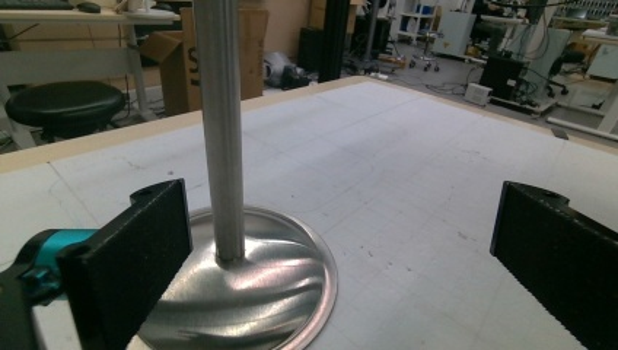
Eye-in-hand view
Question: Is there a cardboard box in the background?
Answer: Yes, there is.

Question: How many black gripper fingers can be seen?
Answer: There are two black gripper fingers.

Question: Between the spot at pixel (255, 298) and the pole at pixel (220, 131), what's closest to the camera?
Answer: The pole at pixel (220, 131)

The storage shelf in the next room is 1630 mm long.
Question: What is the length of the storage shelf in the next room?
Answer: 1630 mm

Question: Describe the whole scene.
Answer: A shiny metal pole on a round base stands on a white tabletop, with two black gripper fingers at the sides of the view. Behind the table is a cluttered workshop or lab with a black round stool, a brown cardboard box, desks and various equipment.

